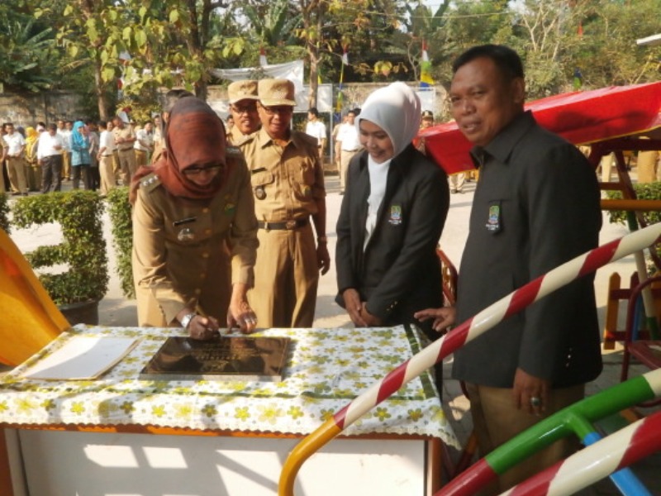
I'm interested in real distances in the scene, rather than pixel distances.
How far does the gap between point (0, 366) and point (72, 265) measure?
1791mm

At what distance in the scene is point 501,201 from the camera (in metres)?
1.81

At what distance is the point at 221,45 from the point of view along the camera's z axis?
4.98m

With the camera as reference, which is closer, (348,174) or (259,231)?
(348,174)

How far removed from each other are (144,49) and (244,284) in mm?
2202

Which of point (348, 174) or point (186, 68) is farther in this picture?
point (186, 68)

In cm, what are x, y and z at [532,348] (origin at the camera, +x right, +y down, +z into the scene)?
(58, 29, 173)

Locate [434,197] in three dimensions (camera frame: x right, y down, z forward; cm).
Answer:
(44, -22, 255)

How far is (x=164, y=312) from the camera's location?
239cm

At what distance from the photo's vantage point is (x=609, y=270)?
6.29 meters

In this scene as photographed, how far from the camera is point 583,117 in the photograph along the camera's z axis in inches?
103

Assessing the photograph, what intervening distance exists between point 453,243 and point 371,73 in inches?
752

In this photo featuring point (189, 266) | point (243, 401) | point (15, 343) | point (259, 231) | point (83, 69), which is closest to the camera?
point (243, 401)

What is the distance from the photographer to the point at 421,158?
2.62m

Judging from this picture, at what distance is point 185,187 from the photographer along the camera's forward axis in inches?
94.4

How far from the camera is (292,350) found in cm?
219

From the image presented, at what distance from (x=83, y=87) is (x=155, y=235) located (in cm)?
2304

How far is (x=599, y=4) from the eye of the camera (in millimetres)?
24469

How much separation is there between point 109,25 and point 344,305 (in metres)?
2.53

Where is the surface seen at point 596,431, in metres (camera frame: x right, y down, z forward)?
(0.48, 0.33, 1.09)

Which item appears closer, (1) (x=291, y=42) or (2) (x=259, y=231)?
(2) (x=259, y=231)

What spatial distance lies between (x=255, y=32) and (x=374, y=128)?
21.1 metres

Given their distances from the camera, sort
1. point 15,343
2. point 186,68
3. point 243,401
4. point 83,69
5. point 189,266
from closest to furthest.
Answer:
point 243,401, point 15,343, point 189,266, point 186,68, point 83,69
